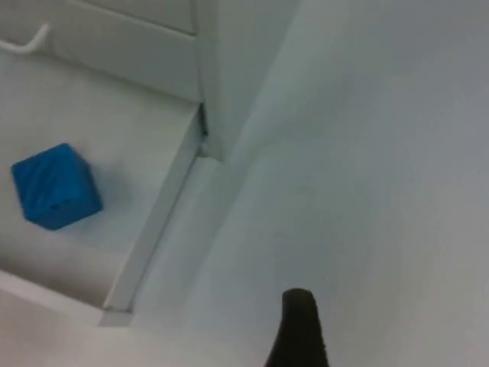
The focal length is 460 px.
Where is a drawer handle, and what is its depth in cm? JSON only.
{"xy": [26, 49], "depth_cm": 36.9}
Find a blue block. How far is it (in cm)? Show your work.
Pixel: (56, 191)
Edges: (40, 153), (69, 223)
Span in pixels = √((69 − 40)² + (223 − 153)²) = 76 px
Physical span ≈ 6.7 cm
Distance from the camera = focal length × physical span / span in pixels = 460 × 6.7 / 76 = 40.6 cm
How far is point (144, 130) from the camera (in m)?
0.475
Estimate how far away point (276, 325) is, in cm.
40.4
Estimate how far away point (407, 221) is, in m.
0.439
